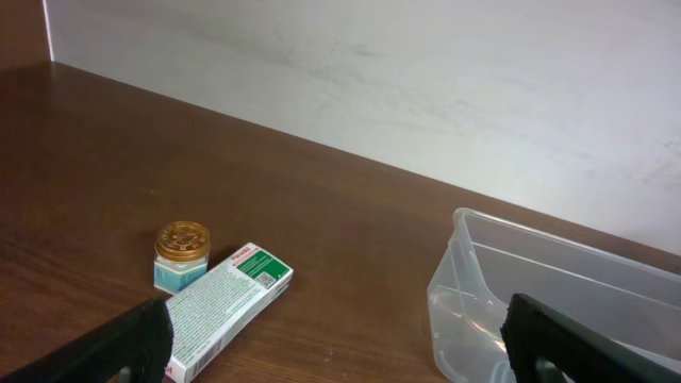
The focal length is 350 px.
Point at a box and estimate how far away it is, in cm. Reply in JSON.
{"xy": [214, 307], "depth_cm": 24.8}
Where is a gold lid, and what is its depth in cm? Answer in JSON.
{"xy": [183, 238], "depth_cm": 26.7}
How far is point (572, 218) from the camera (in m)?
0.66
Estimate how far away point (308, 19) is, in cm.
54.8
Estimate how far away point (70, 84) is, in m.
0.56
